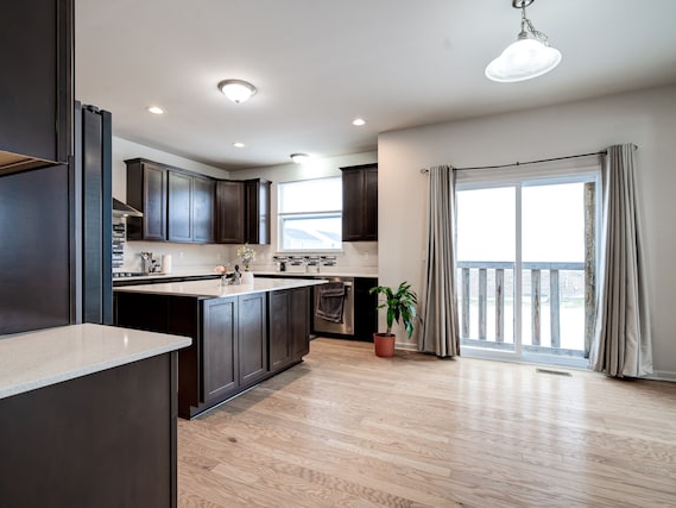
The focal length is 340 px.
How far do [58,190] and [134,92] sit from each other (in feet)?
8.20

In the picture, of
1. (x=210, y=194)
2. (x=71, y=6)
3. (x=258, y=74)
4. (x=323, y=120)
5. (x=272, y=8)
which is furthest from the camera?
(x=210, y=194)

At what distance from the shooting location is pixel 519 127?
3825 millimetres

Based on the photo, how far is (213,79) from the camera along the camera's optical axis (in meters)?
3.09

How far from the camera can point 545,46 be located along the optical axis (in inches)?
82.1

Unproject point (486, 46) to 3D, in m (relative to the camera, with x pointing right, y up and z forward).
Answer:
(1.13, 1.57, 2.65)

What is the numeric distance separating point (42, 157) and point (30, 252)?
1.70 feet

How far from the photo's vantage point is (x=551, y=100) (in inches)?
140

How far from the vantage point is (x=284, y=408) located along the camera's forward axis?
2.63 metres

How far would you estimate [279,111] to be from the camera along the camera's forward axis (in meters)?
3.78

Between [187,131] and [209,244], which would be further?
[209,244]

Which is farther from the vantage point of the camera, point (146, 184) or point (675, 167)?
point (146, 184)

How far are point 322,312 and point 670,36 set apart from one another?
169 inches

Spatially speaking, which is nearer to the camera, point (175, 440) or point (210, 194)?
point (175, 440)

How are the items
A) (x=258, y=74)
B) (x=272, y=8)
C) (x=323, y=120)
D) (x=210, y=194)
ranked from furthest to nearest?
1. (x=210, y=194)
2. (x=323, y=120)
3. (x=258, y=74)
4. (x=272, y=8)

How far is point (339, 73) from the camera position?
9.90 feet

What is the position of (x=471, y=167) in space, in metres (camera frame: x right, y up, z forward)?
(1.53, 1.00, 4.03)

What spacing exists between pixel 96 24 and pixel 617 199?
4.54 m

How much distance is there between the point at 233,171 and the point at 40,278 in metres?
5.54

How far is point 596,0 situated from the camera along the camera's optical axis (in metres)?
2.18

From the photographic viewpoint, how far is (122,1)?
2.13 metres

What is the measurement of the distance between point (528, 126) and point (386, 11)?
2.33 metres

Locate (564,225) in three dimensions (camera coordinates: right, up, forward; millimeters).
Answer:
(2559, 323, 3956)
